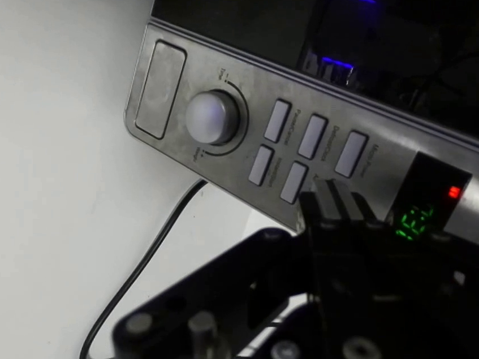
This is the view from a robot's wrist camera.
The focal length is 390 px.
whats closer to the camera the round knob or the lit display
lit display
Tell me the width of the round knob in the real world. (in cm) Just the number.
3.1
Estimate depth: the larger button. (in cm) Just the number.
19.0
